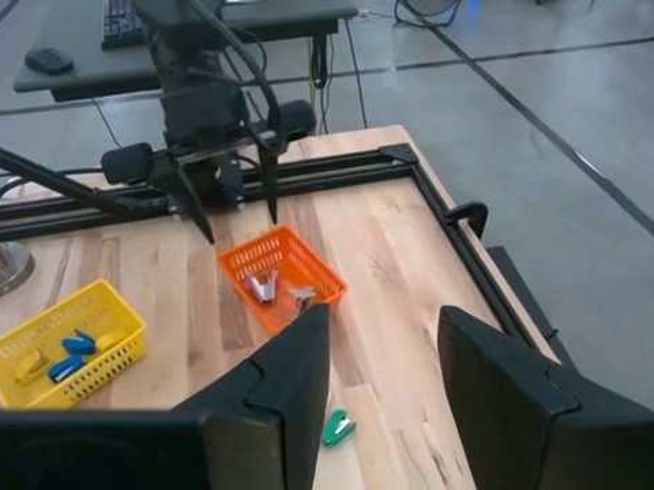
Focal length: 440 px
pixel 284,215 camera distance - 74.6 cm
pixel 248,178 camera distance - 79.7 cm
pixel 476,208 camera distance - 69.5 cm
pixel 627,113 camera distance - 265.6 cm
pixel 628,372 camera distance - 142.7 cm
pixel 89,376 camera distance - 50.5 cm
